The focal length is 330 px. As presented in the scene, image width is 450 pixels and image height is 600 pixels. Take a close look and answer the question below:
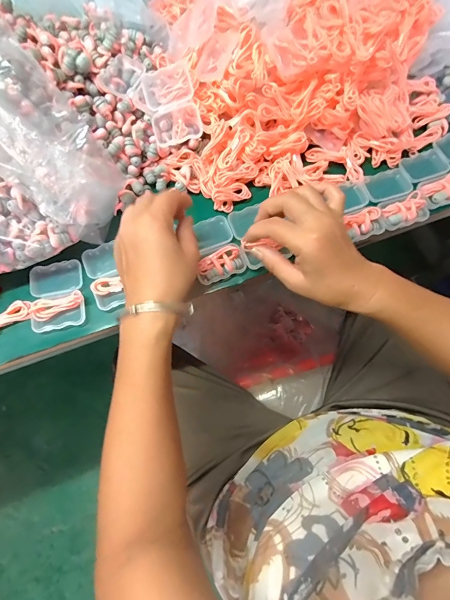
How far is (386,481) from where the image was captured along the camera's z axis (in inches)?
11.10

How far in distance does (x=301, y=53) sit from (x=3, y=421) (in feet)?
3.91

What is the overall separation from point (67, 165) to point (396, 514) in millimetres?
388

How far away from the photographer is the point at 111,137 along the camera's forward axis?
39.9 cm

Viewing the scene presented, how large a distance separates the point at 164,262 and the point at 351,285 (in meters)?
0.17

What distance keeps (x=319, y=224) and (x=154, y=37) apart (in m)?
0.35

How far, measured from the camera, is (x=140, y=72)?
397 millimetres

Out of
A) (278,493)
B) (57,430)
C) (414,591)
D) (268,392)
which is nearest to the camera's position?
(414,591)

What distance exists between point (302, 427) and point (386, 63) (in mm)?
436

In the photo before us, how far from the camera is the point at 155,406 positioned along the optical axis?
0.26m

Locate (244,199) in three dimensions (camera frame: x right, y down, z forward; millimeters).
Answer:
(24, -122, 400)

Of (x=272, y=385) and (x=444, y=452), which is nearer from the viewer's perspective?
(x=444, y=452)

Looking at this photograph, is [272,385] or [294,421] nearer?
[294,421]

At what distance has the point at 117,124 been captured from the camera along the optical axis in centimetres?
39.7

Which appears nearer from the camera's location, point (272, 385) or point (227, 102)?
point (227, 102)

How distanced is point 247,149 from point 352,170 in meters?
0.14

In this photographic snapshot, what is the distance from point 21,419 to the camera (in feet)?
3.33

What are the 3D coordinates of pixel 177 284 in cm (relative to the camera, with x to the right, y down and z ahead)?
(-4.0, -1.3, 28.1)

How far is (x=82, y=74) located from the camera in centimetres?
38.8

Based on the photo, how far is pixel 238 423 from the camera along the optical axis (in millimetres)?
474

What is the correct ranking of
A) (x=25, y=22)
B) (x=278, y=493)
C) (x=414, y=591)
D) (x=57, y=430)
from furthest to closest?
(x=57, y=430)
(x=25, y=22)
(x=278, y=493)
(x=414, y=591)

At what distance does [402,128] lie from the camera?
1.287 feet

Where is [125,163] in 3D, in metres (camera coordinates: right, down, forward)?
(-0.116, -0.159, 0.383)
